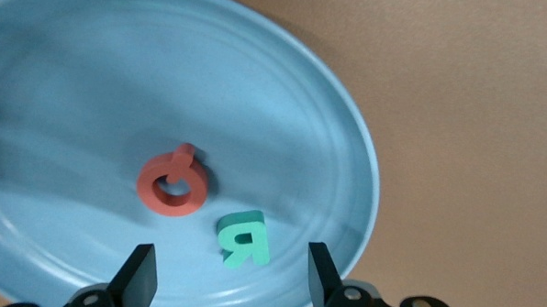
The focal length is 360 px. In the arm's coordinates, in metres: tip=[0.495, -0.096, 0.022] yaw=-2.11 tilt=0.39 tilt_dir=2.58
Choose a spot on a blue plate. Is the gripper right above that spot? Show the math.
Blue plate: at (94, 71)
Where the gripper would land: (233, 231)
Gap right in the image ≈ -0.053 m
Gap up in the image ≈ 0.083 m
Image right, in the arm's axes = (cos(yaw), sin(yaw)) = (cos(-2.11), sin(-2.11)) = (-0.513, -0.858)
Image up, in the arm's axes = (-sin(yaw), cos(yaw)) = (0.858, -0.513)
Move = gap right × image right + gap up × image up = -0.053 × (-0.513, -0.858) + 0.083 × (0.858, -0.513) = (0.098, 0.003) m
Goal = tip + move = (0.495, -0.096) + (0.098, 0.003) = (0.593, -0.093) m
Length of the move = √(0.098² + 0.003²) = 0.098 m
Lined up (within 0.02 m)? 0.098 ≥ 0.02, so no
